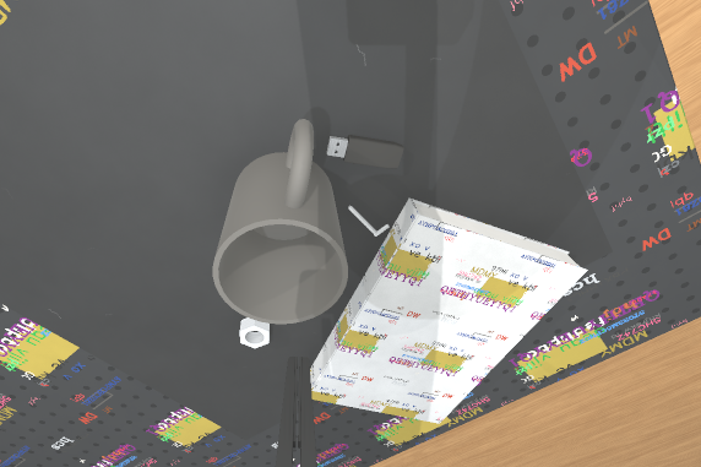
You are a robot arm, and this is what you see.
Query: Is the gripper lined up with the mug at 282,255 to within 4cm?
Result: No
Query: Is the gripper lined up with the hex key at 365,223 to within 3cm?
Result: No
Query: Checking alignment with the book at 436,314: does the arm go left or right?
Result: Should be right.
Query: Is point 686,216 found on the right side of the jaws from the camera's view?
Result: Yes
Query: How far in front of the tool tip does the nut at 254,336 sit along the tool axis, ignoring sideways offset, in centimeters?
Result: Roughly 15cm.
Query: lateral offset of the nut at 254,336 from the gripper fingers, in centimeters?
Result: 5cm to the left, approximately.
